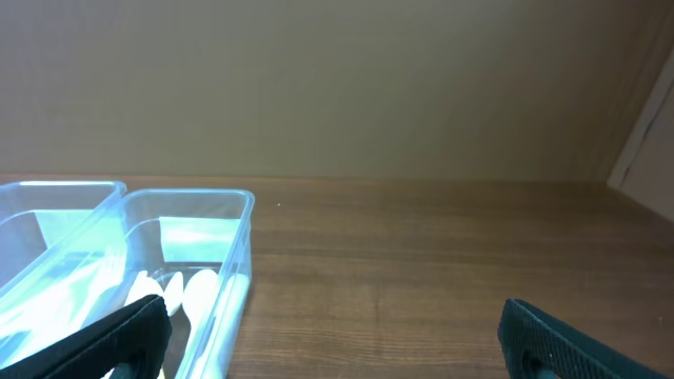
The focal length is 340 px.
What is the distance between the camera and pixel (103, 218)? About 31.1 cm.
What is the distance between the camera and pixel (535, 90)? About 56.5 cm.
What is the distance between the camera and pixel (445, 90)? About 56.3 cm.
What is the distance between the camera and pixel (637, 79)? About 55.9 cm.
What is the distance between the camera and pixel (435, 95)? About 56.7 cm.
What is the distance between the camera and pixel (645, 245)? About 46.3 cm.
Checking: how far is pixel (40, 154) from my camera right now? About 61.0 cm.
